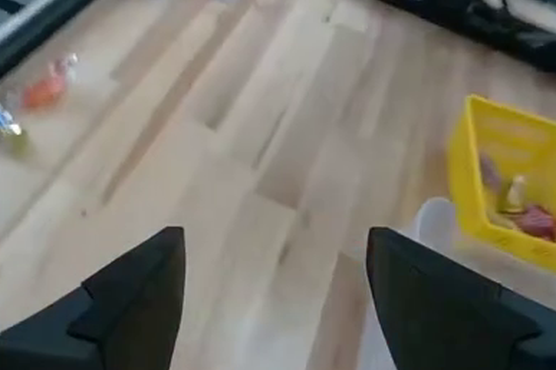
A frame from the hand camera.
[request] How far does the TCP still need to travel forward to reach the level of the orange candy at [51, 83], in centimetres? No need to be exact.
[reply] 30
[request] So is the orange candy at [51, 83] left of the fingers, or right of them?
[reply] left
